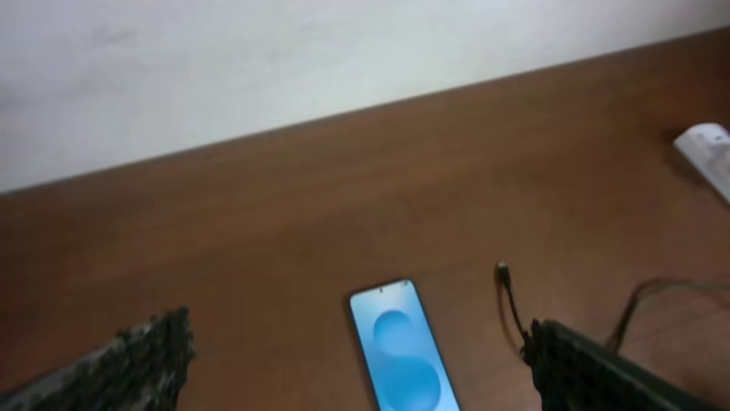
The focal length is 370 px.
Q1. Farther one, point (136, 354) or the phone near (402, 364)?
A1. I think the phone near (402, 364).

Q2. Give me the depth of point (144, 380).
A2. Somewhere near 0.079 metres.

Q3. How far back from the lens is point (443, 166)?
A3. About 0.505 metres from the camera.

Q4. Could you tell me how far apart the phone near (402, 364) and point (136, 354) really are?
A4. Approximately 0.331 metres.

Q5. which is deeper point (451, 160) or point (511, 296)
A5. Point (451, 160) is further away.

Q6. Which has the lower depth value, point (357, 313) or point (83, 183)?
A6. Point (357, 313), it seems.

